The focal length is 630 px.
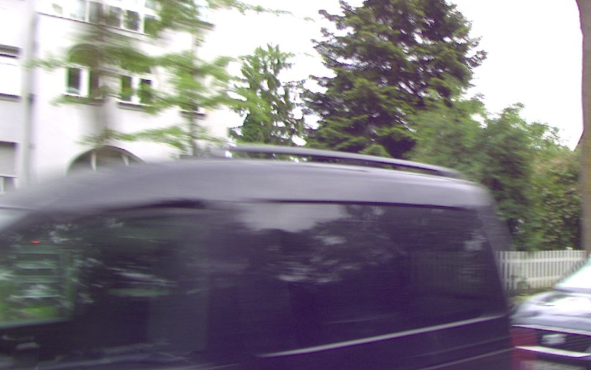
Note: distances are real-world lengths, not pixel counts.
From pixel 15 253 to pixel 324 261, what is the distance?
3.64 feet

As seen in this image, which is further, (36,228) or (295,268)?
(295,268)

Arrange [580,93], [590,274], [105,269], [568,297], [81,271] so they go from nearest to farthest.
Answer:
[81,271] < [105,269] < [568,297] < [590,274] < [580,93]

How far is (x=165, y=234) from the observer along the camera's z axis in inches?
82.3

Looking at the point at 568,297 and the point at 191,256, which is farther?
the point at 568,297

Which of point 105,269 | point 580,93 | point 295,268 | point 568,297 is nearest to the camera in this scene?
point 105,269

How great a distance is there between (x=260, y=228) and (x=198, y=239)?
0.23m

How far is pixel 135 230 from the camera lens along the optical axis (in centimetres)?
210

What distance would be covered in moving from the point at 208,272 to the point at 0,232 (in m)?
0.62

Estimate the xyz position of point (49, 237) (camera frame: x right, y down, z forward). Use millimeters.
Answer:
(-694, 150, 1892)

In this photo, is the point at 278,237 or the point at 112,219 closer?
the point at 112,219

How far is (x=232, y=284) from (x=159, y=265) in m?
1.87

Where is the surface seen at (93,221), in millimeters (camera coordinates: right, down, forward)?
(-606, 110, 2001)

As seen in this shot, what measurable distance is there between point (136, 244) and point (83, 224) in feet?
0.61

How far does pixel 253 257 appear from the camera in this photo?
228cm

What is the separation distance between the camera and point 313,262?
2.50m

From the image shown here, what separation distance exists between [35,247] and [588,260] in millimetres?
5516

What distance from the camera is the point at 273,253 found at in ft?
7.56

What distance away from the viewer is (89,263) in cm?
196

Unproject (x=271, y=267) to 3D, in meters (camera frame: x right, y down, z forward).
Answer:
(-0.09, 0.30, 2.37)

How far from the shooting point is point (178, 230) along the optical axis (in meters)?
2.06

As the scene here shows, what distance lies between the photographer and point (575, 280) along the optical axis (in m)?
5.81

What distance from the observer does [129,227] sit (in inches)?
82.9
